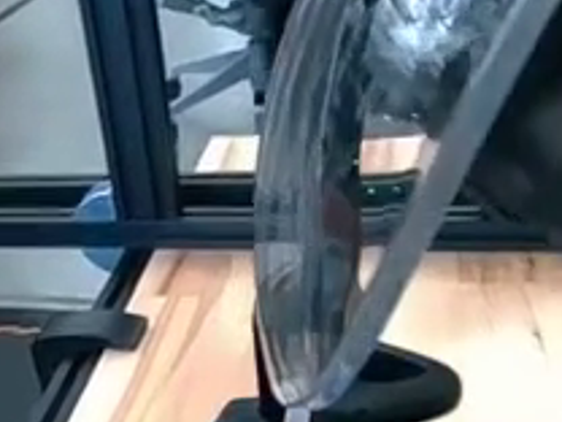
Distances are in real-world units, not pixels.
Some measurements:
distance from the point at (203, 309) to the point at (468, 320) = 0.142 meters.
the point at (4, 31) camera distance = 3.801 meters.
proximity winner the point at (66, 120) vs the point at (347, 301) = The point at (347, 301).
depth reading for the point at (203, 309) = 0.488 meters.
distance camera to the point at (363, 269) = 0.095 meters.
